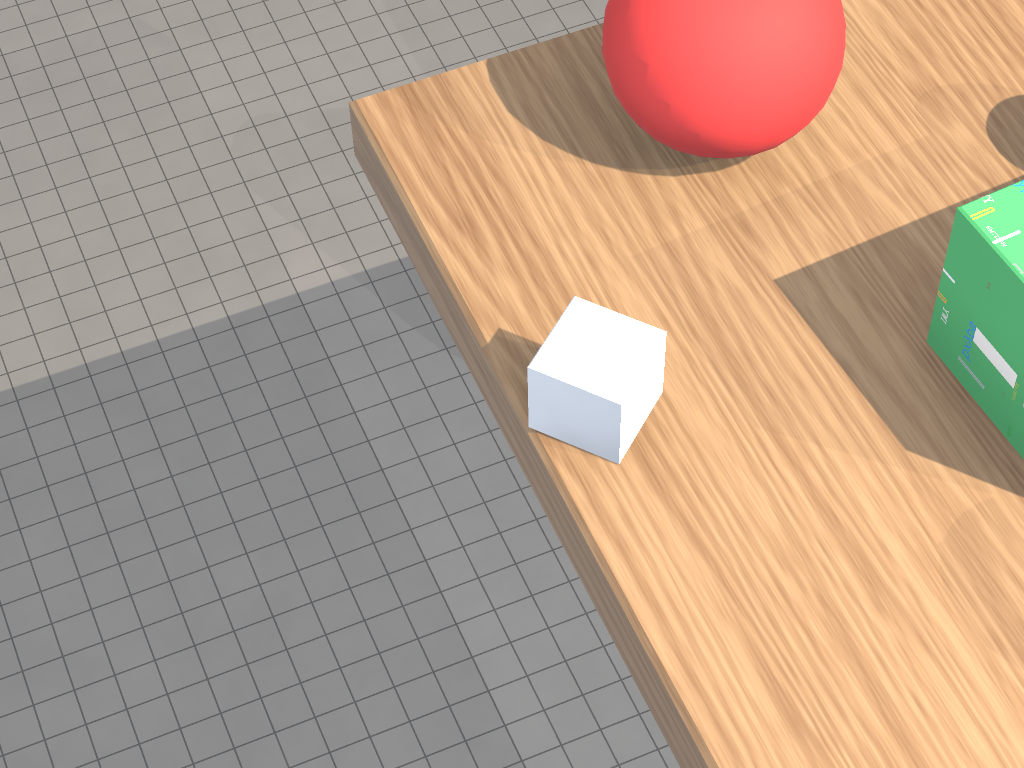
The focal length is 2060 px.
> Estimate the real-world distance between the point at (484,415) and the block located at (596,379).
The distance of the point at (484,415) from the block located at (596,379) is about 115 centimeters.
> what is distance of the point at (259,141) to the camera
From the lens, the point at (259,141) is about 195 centimeters away.
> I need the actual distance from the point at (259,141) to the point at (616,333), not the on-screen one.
The point at (259,141) and the point at (616,333) are 139 centimeters apart.
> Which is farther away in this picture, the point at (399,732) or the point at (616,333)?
In this photo, of the point at (399,732) and the point at (616,333), the more distant one is the point at (399,732).
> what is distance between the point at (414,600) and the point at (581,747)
Between the point at (414,600) and the point at (581,747), the distance is 18 centimeters.
